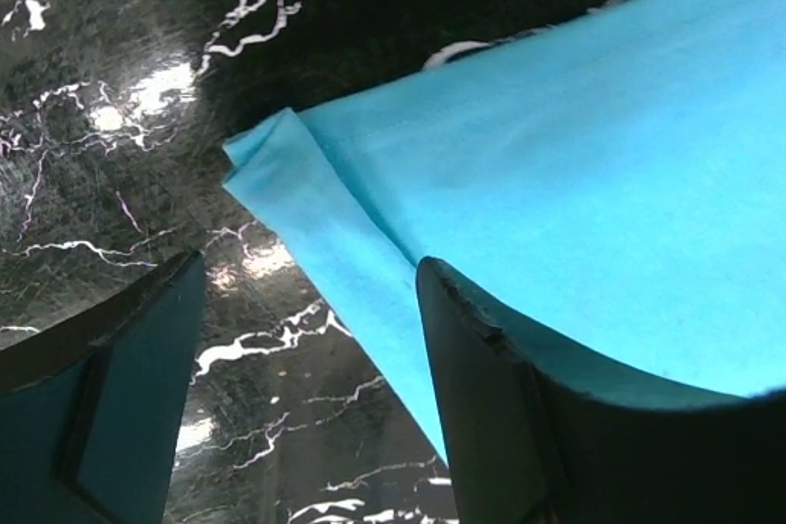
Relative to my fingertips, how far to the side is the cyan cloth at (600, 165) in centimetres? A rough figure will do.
Right: 8 centimeters
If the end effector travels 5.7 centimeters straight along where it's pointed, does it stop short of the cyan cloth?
No
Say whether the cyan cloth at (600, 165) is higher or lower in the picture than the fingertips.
Higher
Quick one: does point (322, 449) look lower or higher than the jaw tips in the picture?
Lower
